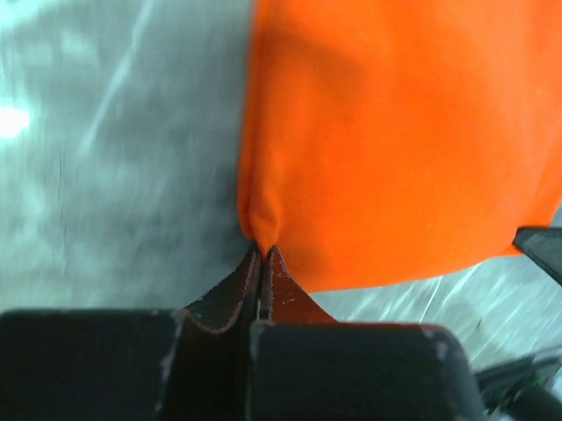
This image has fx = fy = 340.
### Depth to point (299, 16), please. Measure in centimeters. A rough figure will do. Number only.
12

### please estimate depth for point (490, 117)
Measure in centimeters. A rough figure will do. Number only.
17

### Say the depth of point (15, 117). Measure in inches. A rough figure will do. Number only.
4

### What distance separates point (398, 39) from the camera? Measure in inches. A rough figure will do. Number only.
5

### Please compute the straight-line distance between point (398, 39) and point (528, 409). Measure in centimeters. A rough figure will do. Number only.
47

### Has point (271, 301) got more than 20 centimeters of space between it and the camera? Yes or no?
no

